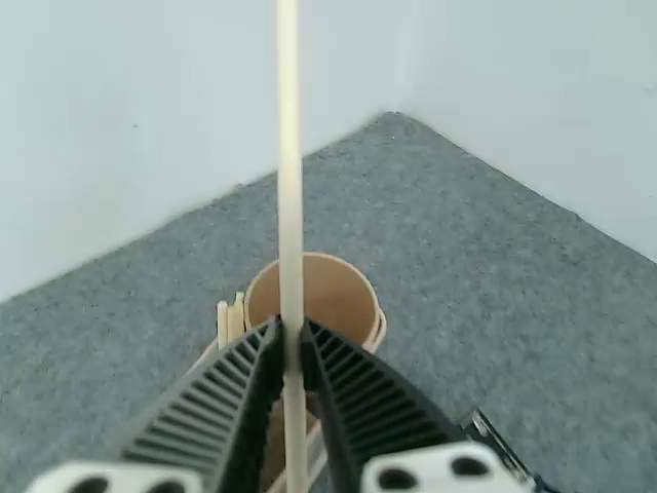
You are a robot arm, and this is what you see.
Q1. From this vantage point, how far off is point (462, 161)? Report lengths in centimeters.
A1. about 67.4 centimeters

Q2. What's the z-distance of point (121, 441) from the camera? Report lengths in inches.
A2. about 3.3 inches

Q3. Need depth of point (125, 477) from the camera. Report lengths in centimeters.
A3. about 7.0 centimeters

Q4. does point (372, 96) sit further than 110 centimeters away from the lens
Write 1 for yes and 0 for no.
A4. 0

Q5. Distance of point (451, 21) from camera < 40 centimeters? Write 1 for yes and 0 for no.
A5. 0

